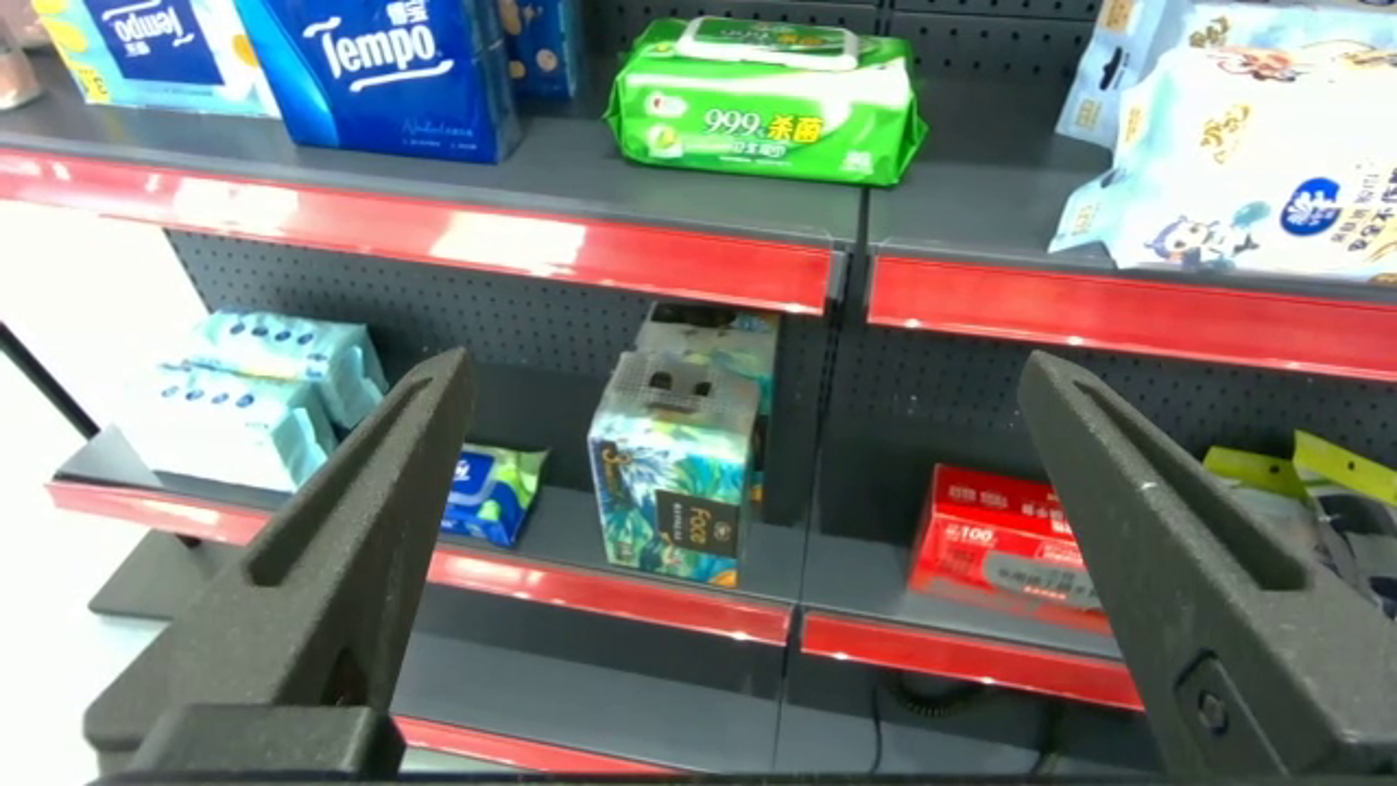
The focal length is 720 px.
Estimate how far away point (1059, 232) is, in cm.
39.8
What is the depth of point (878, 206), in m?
0.434
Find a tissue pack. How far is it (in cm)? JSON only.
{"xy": [677, 411], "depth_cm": 57.4}
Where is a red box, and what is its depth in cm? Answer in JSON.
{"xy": [996, 549], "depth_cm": 61.8}
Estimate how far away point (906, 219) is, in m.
0.422
